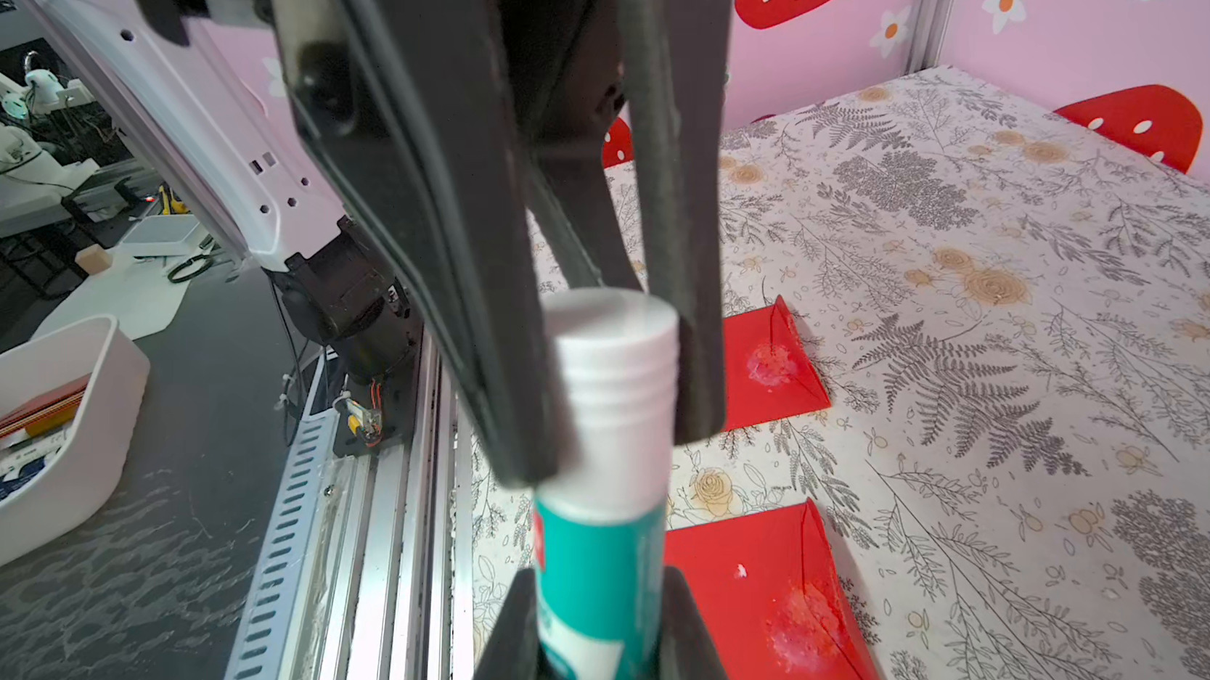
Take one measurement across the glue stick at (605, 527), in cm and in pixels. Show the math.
True size ≈ 1.8 cm
Opposite edges: (534, 525), (664, 530)
Apparent size = √((664 − 534)² + (530 − 525)²) = 130 px
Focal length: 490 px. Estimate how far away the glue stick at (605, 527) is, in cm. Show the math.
Distance from the camera = focal length × true size / apparent size = 490 × 1.8 / 130 = 6.8 cm
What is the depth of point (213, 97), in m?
0.332
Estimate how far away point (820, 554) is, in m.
0.310
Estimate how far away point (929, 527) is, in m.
0.310
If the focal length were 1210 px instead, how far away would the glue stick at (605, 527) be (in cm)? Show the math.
Distance from the camera = focal length × true size / apparent size = 1210 × 1.8 / 130 = 16.8 cm
